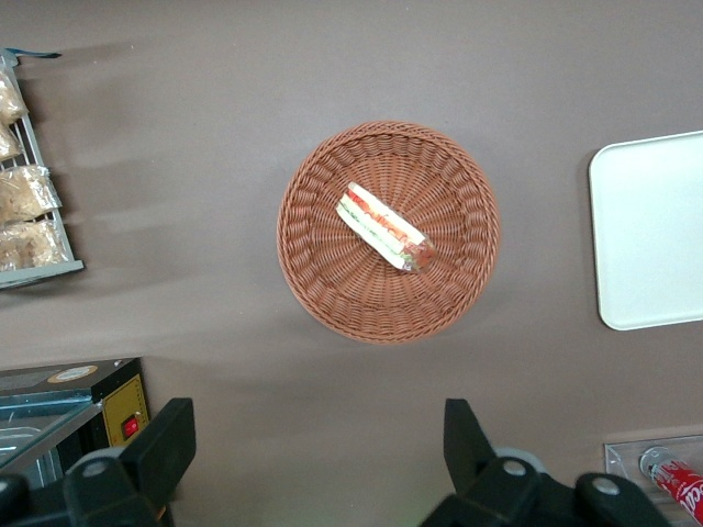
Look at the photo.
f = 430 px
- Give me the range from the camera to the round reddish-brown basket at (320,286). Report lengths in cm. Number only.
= 60.8
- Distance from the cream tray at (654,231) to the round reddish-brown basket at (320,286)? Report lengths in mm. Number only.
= 478
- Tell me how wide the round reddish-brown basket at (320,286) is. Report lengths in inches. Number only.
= 11.3
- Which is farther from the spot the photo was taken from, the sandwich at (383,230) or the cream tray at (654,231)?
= cream tray
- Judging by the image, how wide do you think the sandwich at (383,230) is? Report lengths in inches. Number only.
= 2.0
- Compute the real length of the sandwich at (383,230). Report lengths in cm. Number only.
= 14.6
